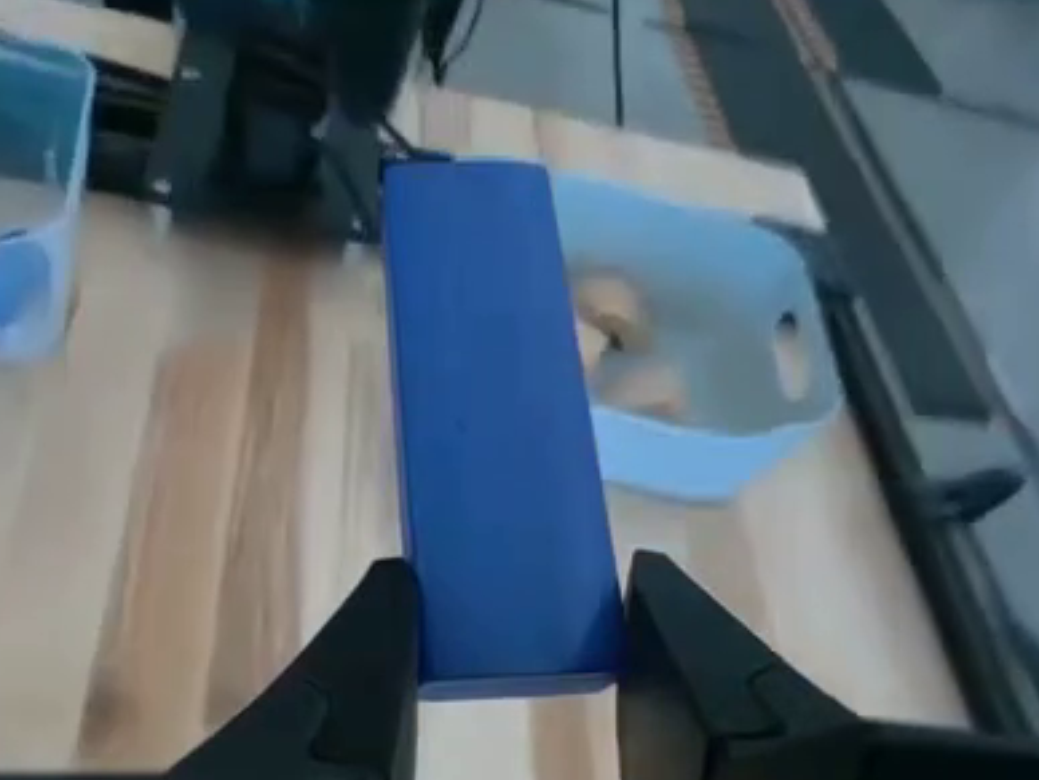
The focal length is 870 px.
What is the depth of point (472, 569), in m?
0.103
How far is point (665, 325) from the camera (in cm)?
49.2
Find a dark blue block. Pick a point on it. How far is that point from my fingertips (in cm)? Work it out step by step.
Where the fingertips would meet: at (479, 601), depth: about 10.9 cm
Dark blue block: at (507, 532), depth: about 10.6 cm
Forward = object depth - fingertip depth = 10.6 - 10.9 = -0.3 cm
Right of the fingertips: about 0.3 cm
Down from the fingertips: about -0.9 cm
Straight-line distance = sqrt(forward^2 + right^2 + down^2) = sqrt((-0.3)^2 + 0.3^2 + (-0.9)^2) = 1.0 cm
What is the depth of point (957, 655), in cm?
42.8
